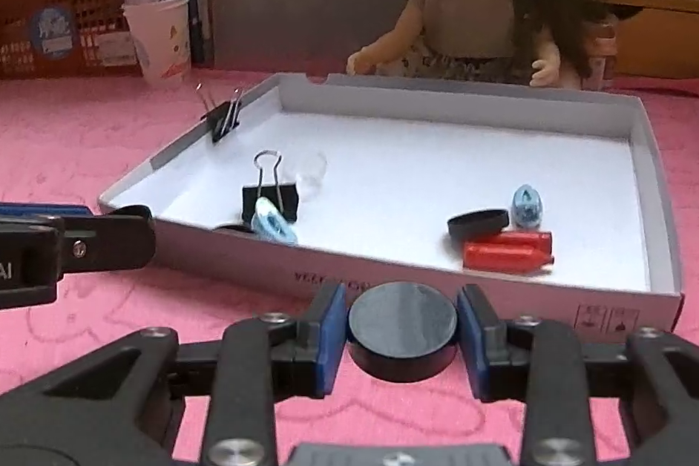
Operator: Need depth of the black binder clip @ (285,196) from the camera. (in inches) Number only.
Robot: 12.6
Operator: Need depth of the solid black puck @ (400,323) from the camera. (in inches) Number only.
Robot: 4.7
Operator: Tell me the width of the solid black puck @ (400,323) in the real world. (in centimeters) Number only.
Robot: 2.3
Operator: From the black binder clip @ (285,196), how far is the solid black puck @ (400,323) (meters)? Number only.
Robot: 0.214
